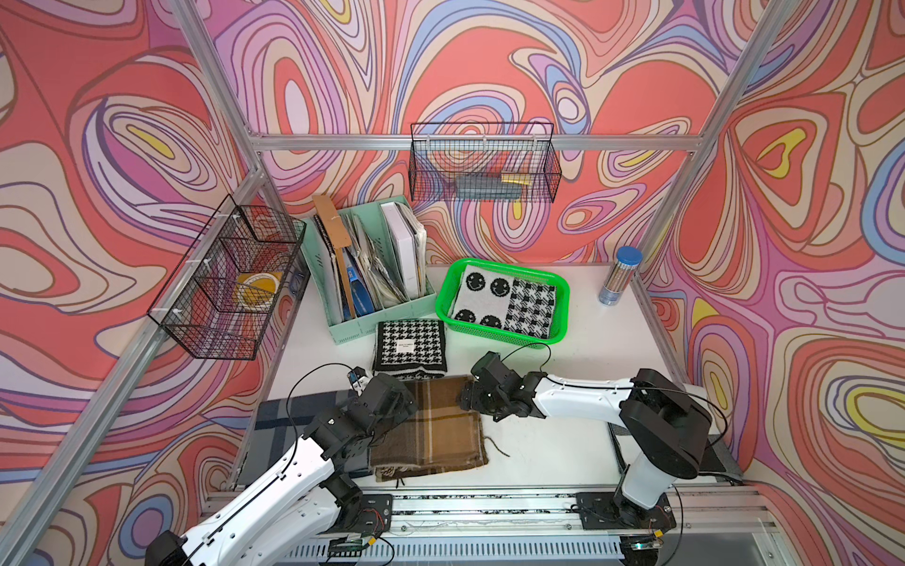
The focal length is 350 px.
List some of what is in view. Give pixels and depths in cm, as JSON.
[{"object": "smiley checkered white black scarf", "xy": [489, 298], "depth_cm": 108.0}, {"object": "brown cardboard folder", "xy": [341, 240], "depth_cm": 81.4}, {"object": "clear tube with blue cap", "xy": [628, 258], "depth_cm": 98.1}, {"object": "mint green file organizer", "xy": [370, 263], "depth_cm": 92.8}, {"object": "green plastic basket", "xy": [516, 303], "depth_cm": 105.7}, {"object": "white binder", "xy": [402, 229], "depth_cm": 95.3}]
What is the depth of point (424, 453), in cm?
80.2
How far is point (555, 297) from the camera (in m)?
1.042
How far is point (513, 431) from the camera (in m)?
0.859
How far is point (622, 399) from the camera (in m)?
0.494
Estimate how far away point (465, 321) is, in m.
0.987
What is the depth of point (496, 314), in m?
1.025
